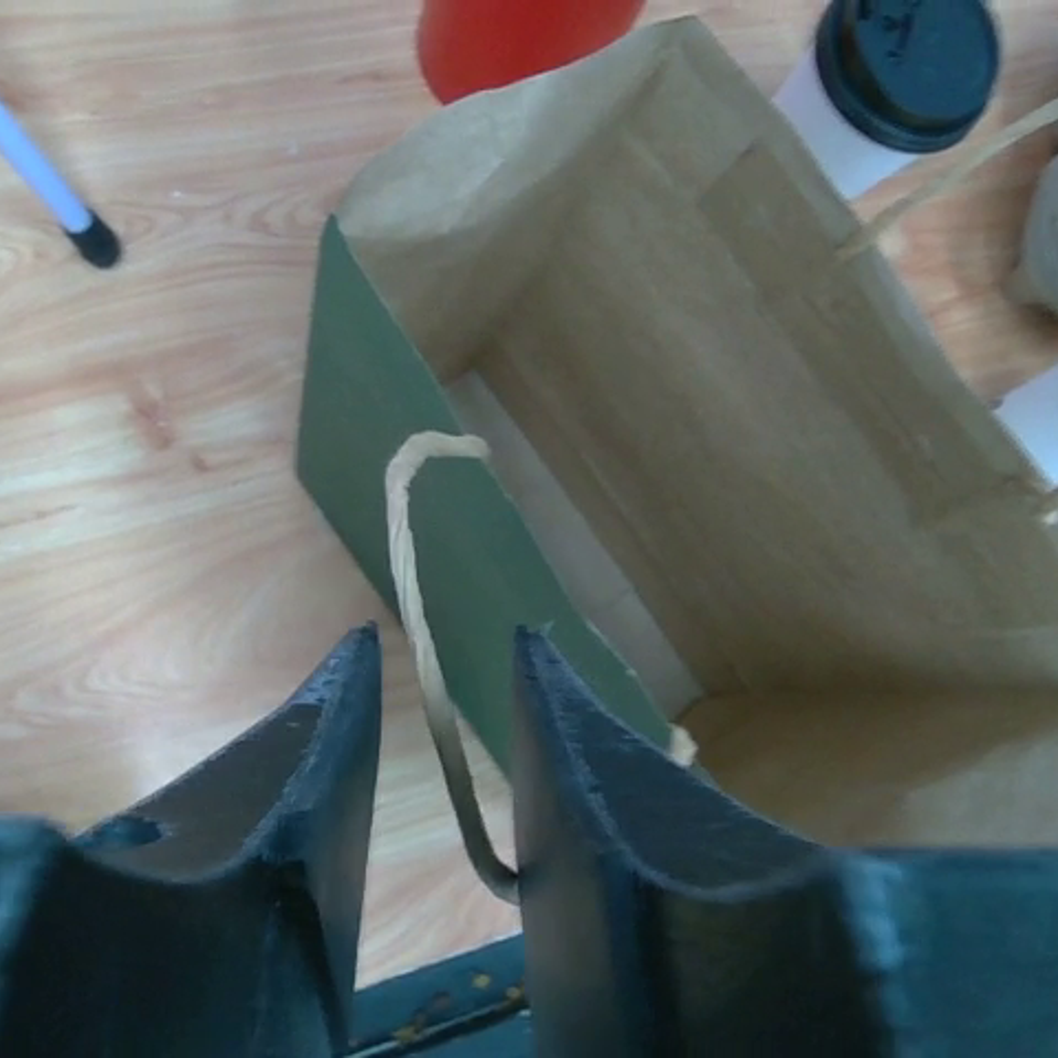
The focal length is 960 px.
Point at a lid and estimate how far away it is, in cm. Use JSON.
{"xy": [907, 54], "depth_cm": 42.6}
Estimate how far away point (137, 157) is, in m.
0.478
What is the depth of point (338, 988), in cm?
9.4
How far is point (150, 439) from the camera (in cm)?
45.9
